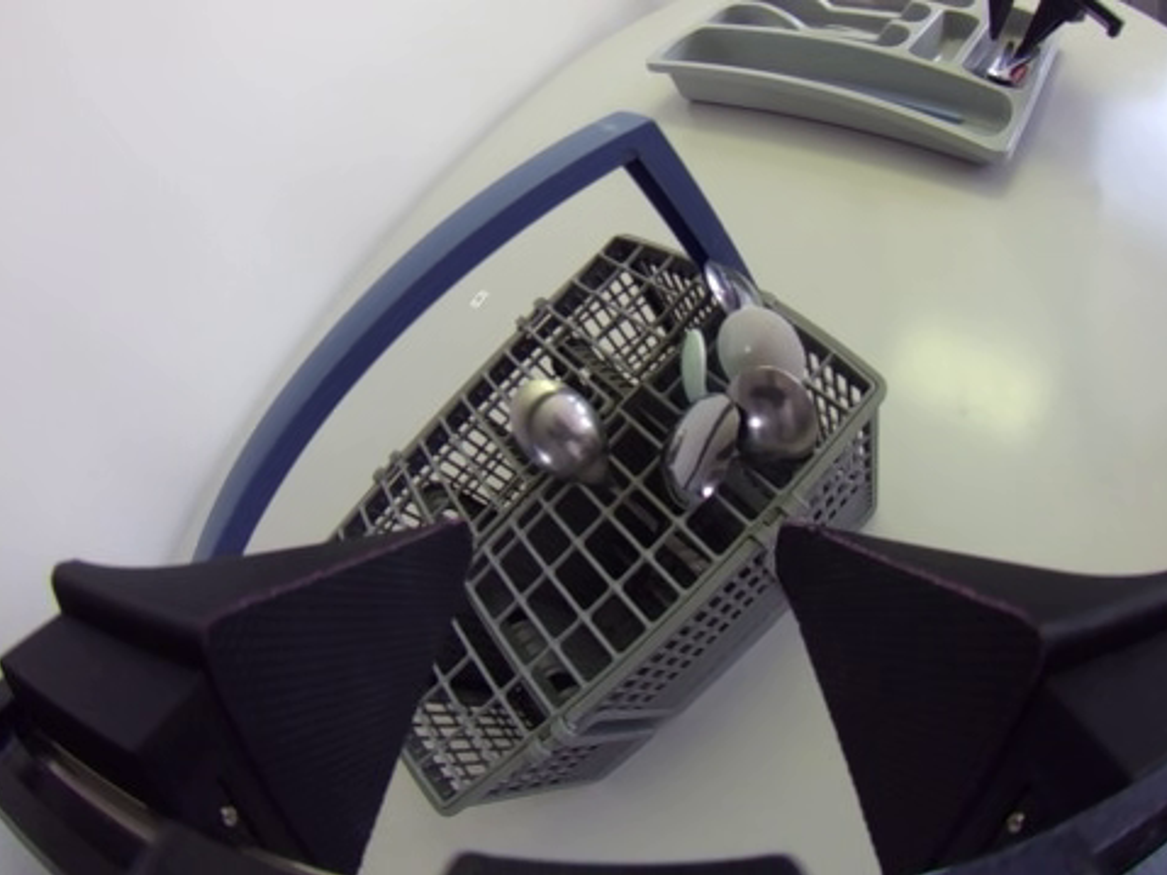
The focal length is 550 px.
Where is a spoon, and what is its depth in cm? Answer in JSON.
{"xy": [556, 425], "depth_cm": 18.8}
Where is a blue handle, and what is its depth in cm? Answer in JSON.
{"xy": [622, 142], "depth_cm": 13.9}
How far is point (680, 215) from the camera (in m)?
0.164
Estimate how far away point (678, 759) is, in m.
0.233
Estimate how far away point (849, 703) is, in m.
0.079
